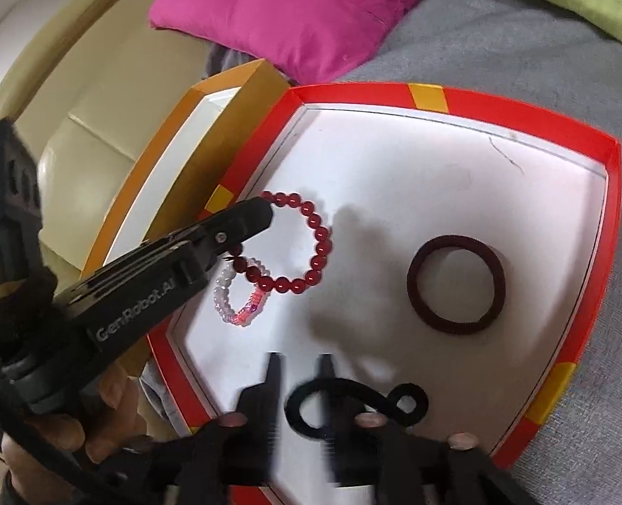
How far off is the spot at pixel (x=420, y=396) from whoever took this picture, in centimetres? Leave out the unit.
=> 12
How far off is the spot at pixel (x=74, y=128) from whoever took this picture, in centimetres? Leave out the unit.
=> 37
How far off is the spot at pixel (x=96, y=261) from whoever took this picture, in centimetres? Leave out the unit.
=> 36
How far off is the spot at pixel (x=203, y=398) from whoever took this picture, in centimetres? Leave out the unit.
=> 20
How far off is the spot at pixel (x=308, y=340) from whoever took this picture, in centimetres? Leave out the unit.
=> 17
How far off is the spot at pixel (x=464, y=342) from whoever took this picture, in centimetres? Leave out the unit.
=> 12
